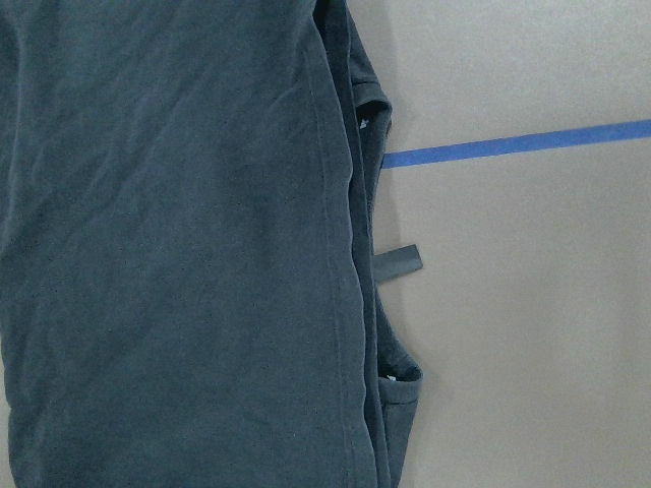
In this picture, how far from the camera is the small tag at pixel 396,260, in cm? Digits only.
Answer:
30.9
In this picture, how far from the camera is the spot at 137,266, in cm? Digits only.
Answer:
37.1
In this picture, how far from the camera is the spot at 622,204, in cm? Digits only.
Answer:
27.0
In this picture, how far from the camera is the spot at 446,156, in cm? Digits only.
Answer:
30.0
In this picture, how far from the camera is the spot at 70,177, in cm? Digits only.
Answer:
39.0
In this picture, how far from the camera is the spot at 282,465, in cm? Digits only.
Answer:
33.1
